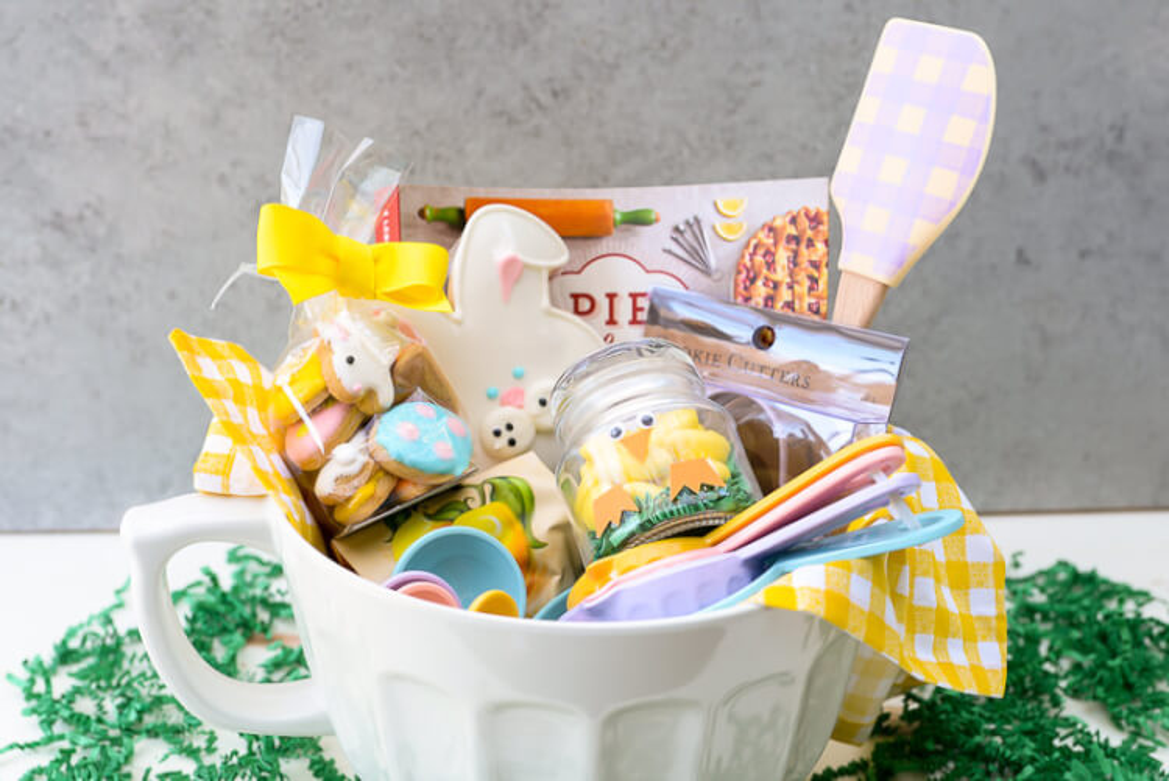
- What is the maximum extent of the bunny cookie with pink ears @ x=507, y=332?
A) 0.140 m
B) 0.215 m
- A
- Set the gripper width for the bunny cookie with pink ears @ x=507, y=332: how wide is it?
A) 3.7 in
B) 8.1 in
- A
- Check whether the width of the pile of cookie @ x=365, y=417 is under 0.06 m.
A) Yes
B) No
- B
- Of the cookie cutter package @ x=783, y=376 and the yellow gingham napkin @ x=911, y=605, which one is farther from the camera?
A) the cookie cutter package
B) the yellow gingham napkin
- A
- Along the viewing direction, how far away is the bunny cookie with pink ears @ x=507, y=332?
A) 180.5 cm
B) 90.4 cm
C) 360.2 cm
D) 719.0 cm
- B
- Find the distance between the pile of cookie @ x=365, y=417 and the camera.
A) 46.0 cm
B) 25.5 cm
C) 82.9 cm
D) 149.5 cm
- C
